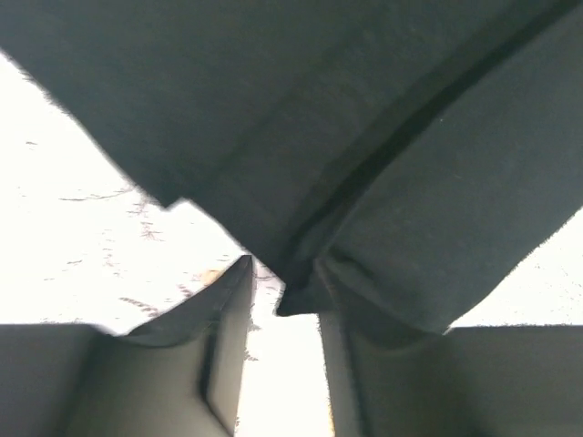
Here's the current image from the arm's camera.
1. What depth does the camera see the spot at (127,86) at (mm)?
142 mm
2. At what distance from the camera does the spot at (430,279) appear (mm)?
191 mm
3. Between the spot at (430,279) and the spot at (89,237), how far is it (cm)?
17 cm
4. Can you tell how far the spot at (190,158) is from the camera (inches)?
6 in
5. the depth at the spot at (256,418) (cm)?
20 cm
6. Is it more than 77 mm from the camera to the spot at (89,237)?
Yes
